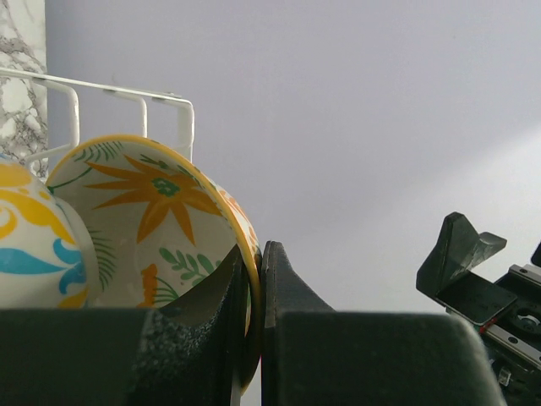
For this photo, is the spot at column 493, row 120 or the spot at column 105, row 230 closer to the camera?

The spot at column 105, row 230

For this photo, is the spot at column 268, row 194 or the spot at column 40, row 115 closer to the camera?

The spot at column 40, row 115

For this photo, is the spot at column 74, row 40 or the spot at column 414, row 252 closer to the camera?

The spot at column 74, row 40

What is the direct line distance between the spot at column 105, row 230 and the spot at column 414, row 252?

56.0 centimetres

Please tell me the depth of the spot at column 367, row 227 as seen from the camera.

58.6 centimetres

